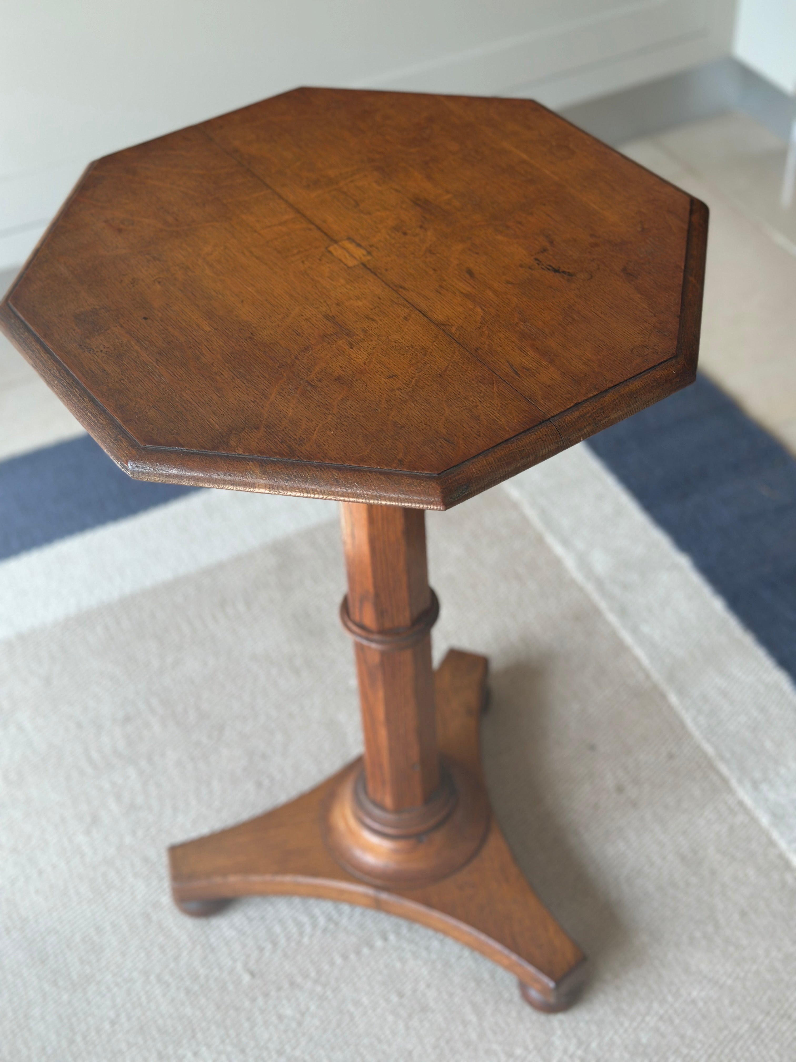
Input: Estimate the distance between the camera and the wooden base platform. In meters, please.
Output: 1.44 m
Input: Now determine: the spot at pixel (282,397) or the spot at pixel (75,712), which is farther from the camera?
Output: the spot at pixel (75,712)
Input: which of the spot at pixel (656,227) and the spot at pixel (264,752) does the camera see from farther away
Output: the spot at pixel (264,752)
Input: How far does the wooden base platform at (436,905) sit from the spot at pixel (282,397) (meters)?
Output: 0.54 m
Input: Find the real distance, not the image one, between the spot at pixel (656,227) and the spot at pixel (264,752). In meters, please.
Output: 0.70 m
